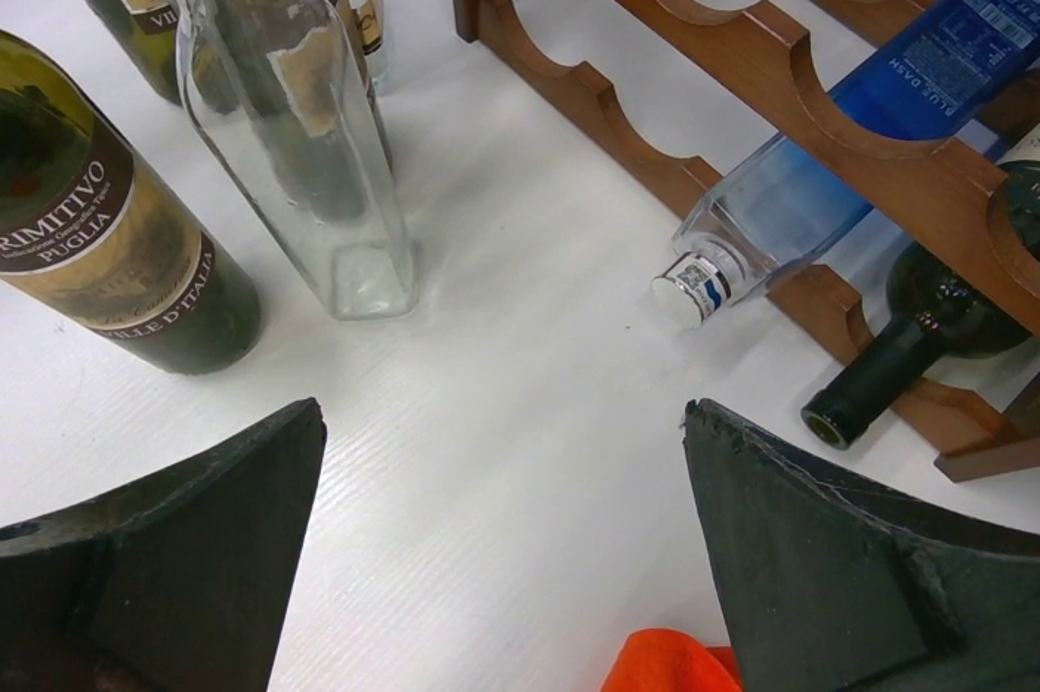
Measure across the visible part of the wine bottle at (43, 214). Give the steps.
Physical size ~ 7.2 cm
Opposite edges: (6, 280), (100, 116)
Size in the image = sqrt((100 - 6)**2 + (280 - 116)**2) = 189 px
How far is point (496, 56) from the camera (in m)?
0.454
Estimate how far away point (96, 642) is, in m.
0.067
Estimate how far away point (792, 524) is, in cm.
9.3
